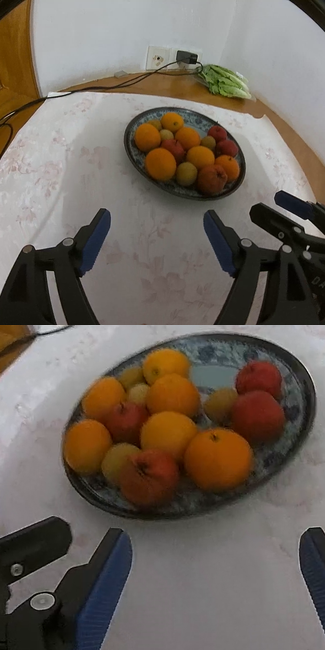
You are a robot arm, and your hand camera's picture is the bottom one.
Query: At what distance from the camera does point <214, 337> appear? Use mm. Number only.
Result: 262
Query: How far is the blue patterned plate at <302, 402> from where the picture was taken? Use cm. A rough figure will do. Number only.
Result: 19
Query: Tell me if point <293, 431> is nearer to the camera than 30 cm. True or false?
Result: true
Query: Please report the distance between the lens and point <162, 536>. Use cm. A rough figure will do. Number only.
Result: 19
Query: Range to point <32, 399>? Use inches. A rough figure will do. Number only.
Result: 13
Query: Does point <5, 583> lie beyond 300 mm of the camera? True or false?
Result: false
